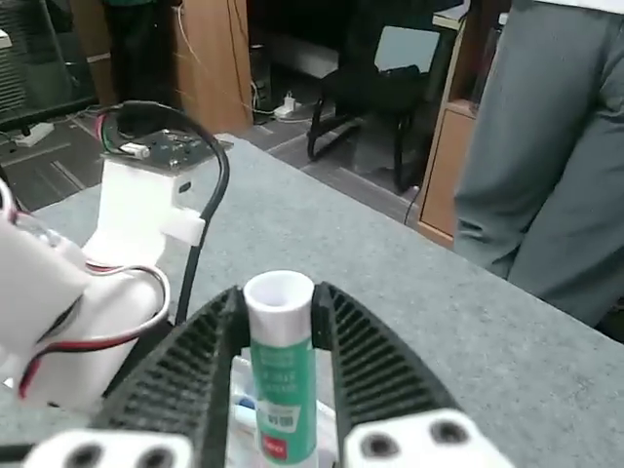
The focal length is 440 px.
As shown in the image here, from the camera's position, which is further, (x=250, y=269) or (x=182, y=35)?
(x=182, y=35)

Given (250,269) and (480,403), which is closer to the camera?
(480,403)

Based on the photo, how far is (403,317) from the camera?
46.6 cm

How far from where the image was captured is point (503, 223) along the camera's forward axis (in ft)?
2.986

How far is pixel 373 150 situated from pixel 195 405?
1.906 metres

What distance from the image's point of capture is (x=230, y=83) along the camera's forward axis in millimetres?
1894

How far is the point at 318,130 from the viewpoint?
1861 millimetres

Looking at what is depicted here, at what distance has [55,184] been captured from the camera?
1.682 m

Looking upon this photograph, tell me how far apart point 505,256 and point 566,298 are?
0.134 metres

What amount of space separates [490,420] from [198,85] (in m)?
1.720

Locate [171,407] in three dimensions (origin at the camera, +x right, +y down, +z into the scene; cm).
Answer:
(-2.6, 3.4, 8.5)

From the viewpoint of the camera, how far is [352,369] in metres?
0.097

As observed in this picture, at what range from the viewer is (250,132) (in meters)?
2.033

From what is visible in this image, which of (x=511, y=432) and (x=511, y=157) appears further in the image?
(x=511, y=157)

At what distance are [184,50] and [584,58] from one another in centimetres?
148.0

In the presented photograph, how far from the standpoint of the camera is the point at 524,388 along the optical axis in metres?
0.410

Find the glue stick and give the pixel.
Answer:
(284, 362)

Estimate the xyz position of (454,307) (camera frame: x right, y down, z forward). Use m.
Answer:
(0.160, 0.085, 0.481)
